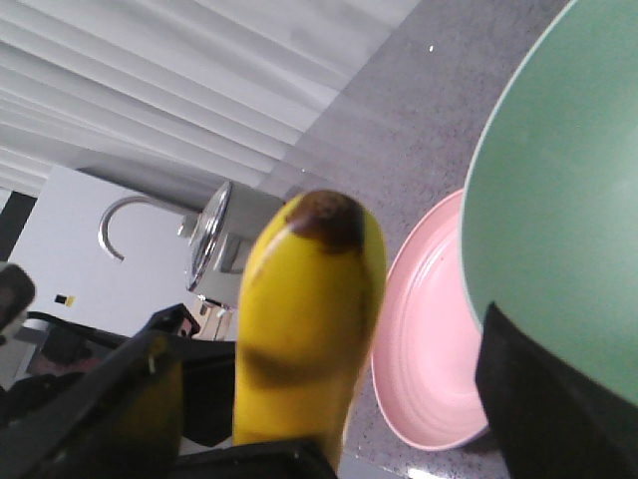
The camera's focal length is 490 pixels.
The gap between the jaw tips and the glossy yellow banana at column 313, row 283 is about 25 mm.
